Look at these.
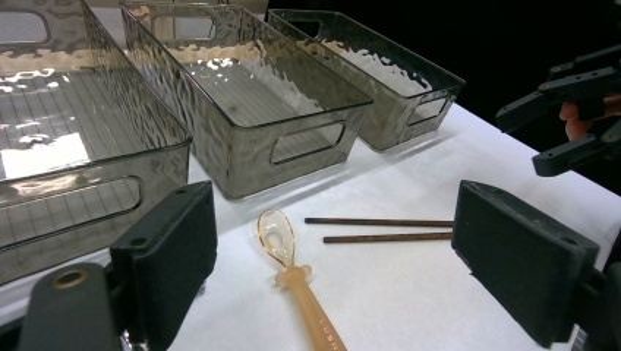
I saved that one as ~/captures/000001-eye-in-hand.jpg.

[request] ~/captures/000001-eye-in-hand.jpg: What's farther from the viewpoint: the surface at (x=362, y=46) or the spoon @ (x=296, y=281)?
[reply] surface at (x=362, y=46)
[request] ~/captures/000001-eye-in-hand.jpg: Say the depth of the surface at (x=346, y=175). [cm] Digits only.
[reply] 33.6
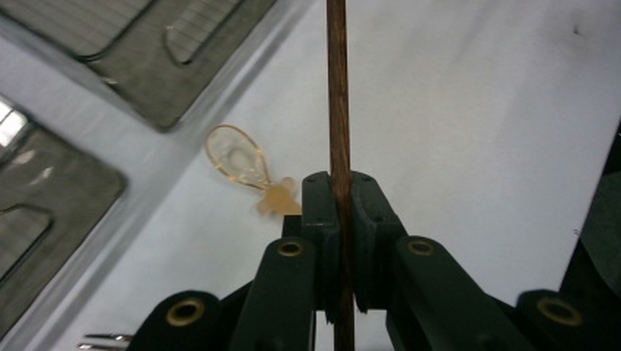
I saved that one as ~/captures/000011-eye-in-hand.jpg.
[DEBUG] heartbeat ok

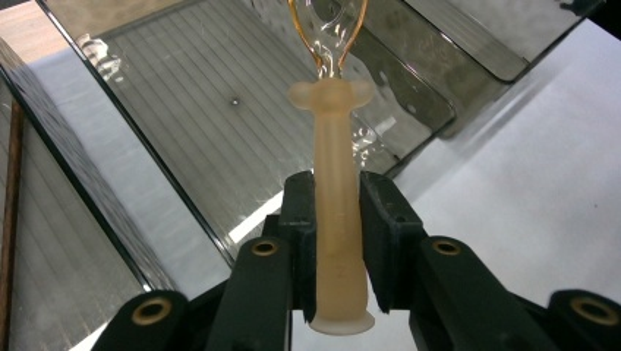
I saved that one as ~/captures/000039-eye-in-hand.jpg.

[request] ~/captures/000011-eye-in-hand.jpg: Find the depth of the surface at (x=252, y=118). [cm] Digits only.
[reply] 21.2
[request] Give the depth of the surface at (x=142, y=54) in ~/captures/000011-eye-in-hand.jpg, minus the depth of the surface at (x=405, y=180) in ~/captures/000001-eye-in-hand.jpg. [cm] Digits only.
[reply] -20.0
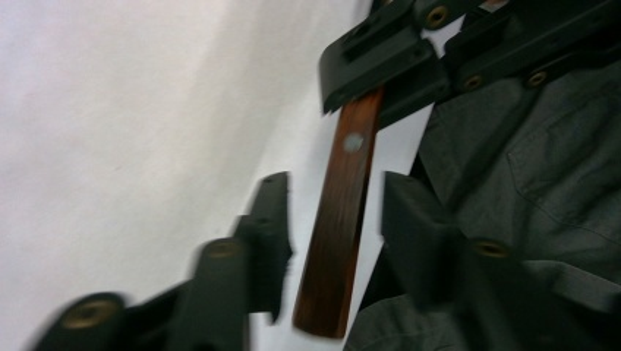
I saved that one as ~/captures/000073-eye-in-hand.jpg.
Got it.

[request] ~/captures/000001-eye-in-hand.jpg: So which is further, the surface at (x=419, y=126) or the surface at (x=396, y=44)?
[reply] surface at (x=396, y=44)
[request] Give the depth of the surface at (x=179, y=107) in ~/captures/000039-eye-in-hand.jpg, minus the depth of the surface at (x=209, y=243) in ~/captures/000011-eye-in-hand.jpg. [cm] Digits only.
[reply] 6.2
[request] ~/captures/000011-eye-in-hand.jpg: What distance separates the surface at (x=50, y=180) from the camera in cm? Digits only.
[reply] 14.5
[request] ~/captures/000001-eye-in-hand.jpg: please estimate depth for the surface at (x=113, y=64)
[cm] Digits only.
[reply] 29.5
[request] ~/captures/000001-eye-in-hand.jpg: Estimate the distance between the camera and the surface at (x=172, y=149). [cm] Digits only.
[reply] 19.0
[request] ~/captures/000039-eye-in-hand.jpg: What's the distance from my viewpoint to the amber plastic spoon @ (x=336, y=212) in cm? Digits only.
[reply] 8.4
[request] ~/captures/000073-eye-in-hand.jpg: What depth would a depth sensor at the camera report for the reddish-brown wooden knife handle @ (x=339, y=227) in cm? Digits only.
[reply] 11.1
